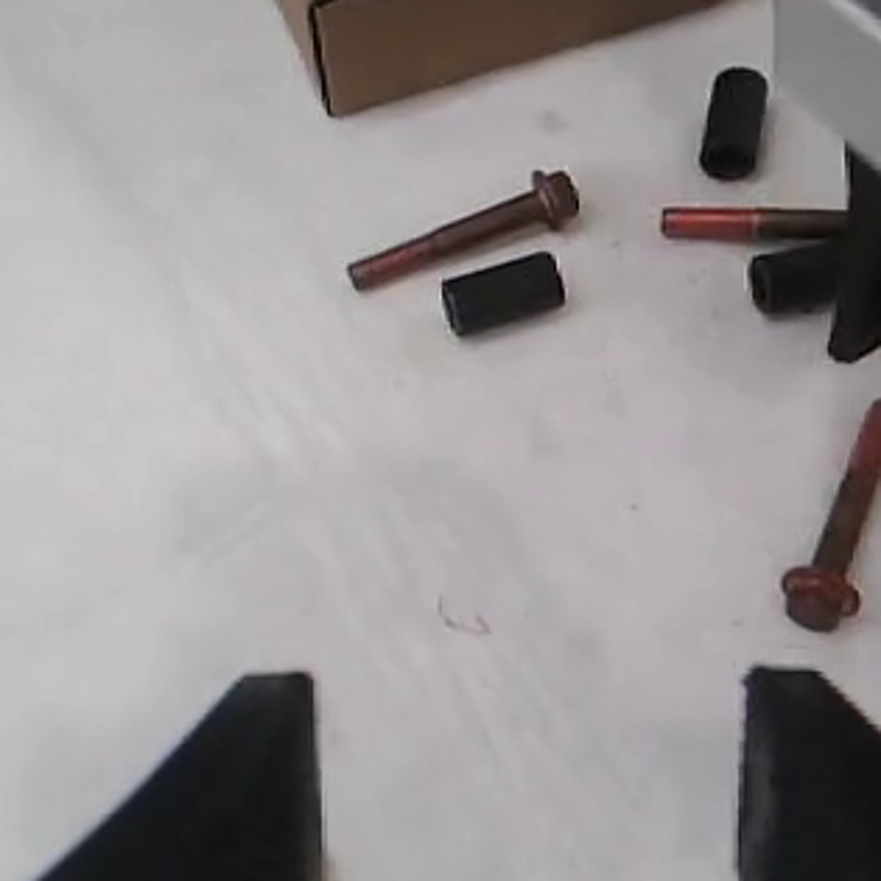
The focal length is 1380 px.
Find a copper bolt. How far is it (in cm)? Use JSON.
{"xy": [552, 202], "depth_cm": 41.3}
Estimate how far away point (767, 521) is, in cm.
37.2
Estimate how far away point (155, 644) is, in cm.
35.3
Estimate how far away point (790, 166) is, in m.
0.438
